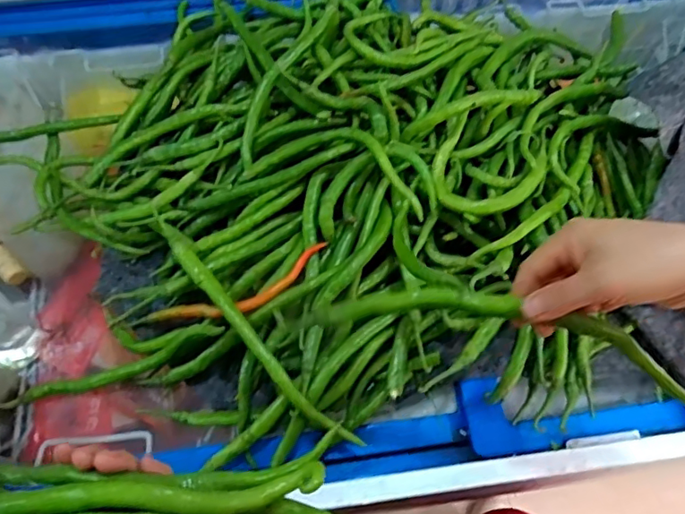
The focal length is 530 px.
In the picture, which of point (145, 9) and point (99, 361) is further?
point (145, 9)

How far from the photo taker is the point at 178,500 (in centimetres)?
31.4

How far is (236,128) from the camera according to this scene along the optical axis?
2.099 ft

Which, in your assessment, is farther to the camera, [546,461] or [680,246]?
[546,461]

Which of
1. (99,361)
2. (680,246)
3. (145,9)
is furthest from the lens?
(145,9)

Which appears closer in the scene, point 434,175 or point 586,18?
point 434,175

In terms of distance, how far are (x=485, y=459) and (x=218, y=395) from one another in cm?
29.2

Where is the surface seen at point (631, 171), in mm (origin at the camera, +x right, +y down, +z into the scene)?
(349, -103, 641)

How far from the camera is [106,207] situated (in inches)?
25.14

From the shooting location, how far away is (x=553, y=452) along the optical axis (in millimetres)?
549

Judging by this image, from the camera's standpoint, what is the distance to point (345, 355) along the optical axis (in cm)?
55.0

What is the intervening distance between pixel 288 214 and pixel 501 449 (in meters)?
0.345

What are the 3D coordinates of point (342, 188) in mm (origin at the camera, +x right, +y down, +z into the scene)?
(0, -76, 588)

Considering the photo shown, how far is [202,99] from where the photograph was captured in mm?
672

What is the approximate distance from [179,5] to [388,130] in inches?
19.06

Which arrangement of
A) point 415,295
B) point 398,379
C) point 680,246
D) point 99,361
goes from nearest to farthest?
point 680,246 < point 415,295 < point 398,379 < point 99,361

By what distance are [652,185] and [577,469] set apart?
0.326m

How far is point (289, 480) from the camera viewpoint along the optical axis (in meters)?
0.320

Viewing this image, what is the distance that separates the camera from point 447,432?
1.892ft

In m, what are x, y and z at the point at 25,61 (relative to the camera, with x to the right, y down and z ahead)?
(-0.511, -0.315, 0.855)

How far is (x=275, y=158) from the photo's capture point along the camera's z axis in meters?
0.603

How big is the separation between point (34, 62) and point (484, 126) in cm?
72.8

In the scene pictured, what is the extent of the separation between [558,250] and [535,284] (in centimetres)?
2.9
